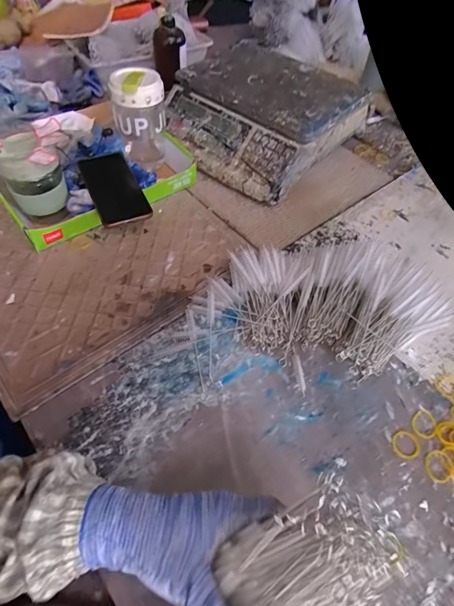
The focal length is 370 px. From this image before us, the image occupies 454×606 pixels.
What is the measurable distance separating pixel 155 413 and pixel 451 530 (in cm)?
32.6

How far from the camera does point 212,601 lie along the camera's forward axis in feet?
0.811

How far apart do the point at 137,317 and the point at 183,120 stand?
15.73 inches

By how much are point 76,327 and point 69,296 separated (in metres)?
0.051

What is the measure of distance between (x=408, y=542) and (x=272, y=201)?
1.600ft

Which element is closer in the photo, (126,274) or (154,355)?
(154,355)

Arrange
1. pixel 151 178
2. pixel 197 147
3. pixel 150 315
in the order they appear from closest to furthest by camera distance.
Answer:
pixel 150 315
pixel 151 178
pixel 197 147

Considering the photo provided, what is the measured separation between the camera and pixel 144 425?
421mm

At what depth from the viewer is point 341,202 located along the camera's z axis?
0.656 meters

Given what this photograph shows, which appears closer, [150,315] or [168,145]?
[150,315]

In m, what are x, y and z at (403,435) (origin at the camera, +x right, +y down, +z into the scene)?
(0.200, 0.150, 0.422)

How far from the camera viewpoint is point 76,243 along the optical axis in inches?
23.09

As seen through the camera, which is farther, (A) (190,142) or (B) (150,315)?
(A) (190,142)

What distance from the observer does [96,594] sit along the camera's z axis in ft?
1.197

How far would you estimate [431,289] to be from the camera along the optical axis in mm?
449

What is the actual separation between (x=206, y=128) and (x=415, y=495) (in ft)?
2.055

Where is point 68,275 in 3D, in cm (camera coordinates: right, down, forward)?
(-23.0, -4.0, 54.1)

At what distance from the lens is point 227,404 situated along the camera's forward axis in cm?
43.9

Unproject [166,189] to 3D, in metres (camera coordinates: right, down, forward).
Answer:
(-0.102, -0.191, 0.629)

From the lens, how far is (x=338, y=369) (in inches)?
18.47

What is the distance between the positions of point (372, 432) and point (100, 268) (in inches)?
16.69

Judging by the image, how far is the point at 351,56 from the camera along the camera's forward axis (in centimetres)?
94.5

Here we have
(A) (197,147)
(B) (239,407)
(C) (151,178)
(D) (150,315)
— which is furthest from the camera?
(A) (197,147)
